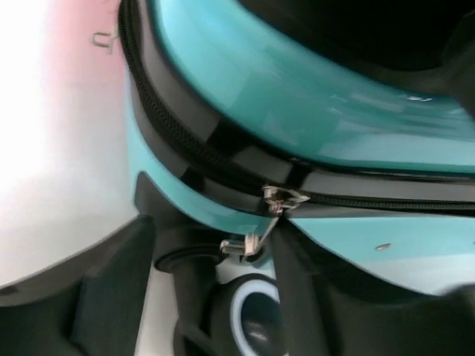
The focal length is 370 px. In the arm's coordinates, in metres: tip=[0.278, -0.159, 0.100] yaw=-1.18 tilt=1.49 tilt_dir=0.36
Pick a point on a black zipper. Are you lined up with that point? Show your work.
Black zipper: at (194, 153)
Where the gripper would land if lowered straight down: (210, 221)
Error right in the image ~ -0.015 m
Error up in the image ~ 0.008 m
Image right, in the arm's axes = (cos(yaw), sin(yaw)) = (cos(-1.18), sin(-1.18)) = (0.381, -0.925)
Image up, in the arm's axes = (-sin(yaw), cos(yaw)) = (0.925, 0.381)
Move = error right * image right + error up * image up = -0.015 * (0.381, -0.925) + 0.008 * (0.925, 0.381) = (0.002, 0.017) m
Goal = tip + move = (0.278, -0.159) + (0.002, 0.017) = (0.280, -0.142) m
Distance to move = sqrt(0.002**2 + 0.017**2) = 0.017 m
Lined up (within 0.02 m)? 0.017 < 0.02, so yes
